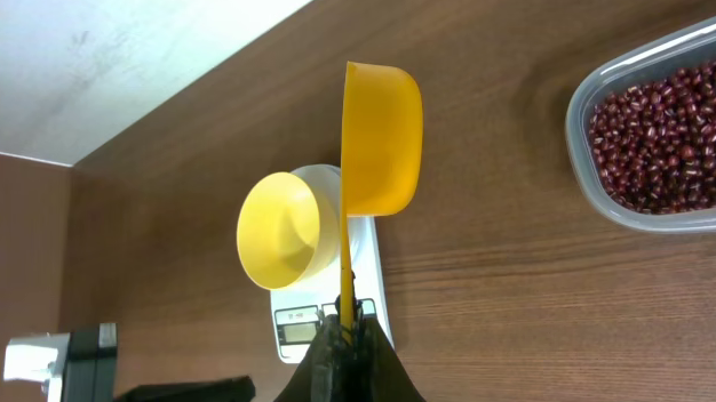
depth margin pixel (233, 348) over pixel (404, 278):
127mm.
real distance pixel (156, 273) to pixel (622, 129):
690mm.
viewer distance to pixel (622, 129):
258mm.
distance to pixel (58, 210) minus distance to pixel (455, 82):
524mm.
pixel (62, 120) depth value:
751mm.
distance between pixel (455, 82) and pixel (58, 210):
1002mm.
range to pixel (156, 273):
649mm.
